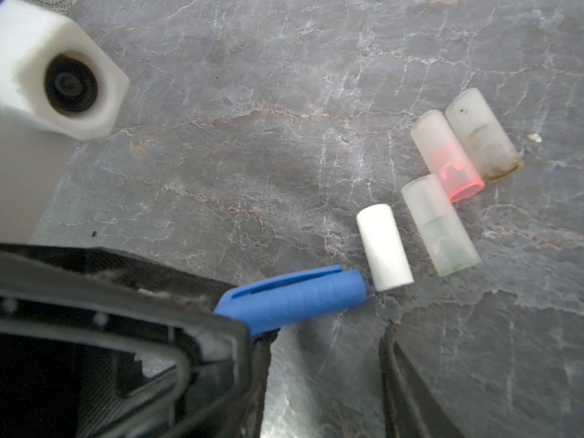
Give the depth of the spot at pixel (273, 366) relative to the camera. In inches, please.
Around 4.5in.
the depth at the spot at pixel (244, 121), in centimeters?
Depth: 16.9cm.
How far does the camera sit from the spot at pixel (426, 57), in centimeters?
Approximately 12.6cm.
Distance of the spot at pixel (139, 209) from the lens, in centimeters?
I'd estimate 18.5cm.
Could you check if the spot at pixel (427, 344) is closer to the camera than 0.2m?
Yes.
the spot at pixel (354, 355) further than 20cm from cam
No.
